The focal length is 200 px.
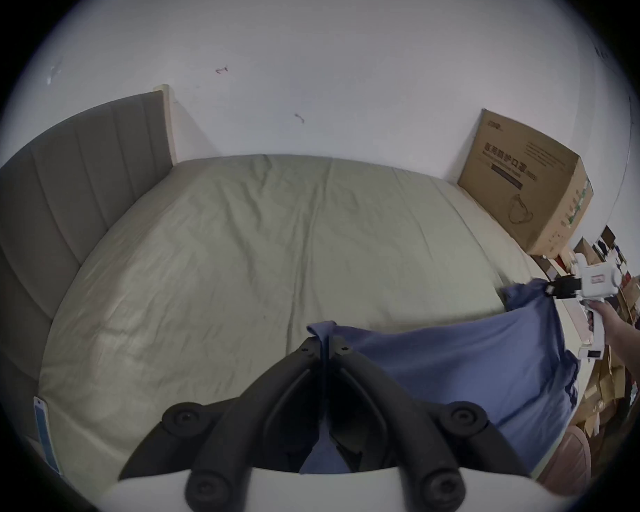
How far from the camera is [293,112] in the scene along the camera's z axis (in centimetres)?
67.2

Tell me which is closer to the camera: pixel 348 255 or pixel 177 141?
pixel 348 255

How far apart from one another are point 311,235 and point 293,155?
55.2 centimetres

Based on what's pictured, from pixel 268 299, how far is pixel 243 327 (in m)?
0.057

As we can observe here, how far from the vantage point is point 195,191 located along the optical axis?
0.494 m

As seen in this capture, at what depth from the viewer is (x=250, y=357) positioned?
0.217m

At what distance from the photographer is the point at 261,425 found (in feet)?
0.143

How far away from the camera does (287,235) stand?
0.387 meters

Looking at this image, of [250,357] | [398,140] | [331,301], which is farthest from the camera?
[398,140]

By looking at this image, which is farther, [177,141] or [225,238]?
[177,141]

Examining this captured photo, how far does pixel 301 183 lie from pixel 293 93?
43.7 centimetres

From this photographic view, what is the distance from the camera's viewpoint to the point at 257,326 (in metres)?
0.249

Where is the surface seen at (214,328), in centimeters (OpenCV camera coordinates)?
(-14.5, 9.9, 23.5)

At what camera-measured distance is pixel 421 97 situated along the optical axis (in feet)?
2.048

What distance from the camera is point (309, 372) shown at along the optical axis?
0.076 m

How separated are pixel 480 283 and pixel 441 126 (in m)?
0.832

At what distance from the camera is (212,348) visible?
0.215 m

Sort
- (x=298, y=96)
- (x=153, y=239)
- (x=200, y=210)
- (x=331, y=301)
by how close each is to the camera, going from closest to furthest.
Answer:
(x=331, y=301)
(x=153, y=239)
(x=200, y=210)
(x=298, y=96)

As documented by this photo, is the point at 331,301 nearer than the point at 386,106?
Yes

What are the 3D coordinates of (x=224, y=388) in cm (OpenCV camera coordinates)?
(-11.4, 15.7, 18.3)

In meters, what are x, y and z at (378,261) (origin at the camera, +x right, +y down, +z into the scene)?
(0.111, 0.010, 0.365)

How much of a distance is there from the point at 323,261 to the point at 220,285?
179mm

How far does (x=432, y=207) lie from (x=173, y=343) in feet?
2.463
